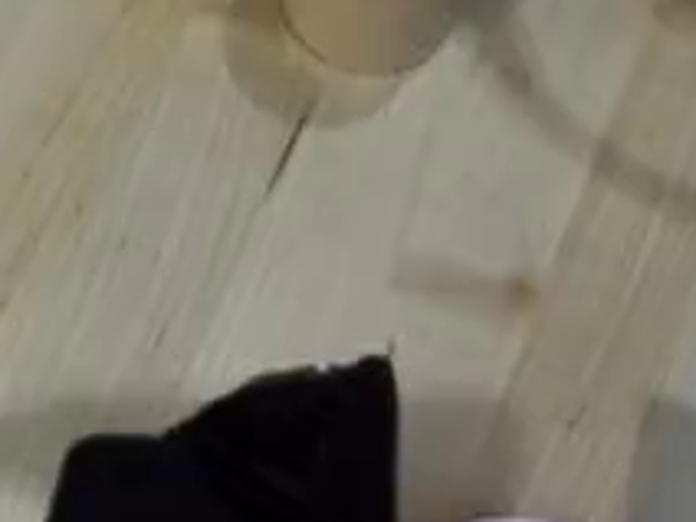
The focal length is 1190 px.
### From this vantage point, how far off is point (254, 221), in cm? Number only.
36.9

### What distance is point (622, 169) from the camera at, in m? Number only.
0.381

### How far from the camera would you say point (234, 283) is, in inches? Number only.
14.3

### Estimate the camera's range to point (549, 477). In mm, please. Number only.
355

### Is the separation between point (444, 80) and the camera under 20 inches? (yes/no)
Yes

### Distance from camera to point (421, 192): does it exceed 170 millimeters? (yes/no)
Yes

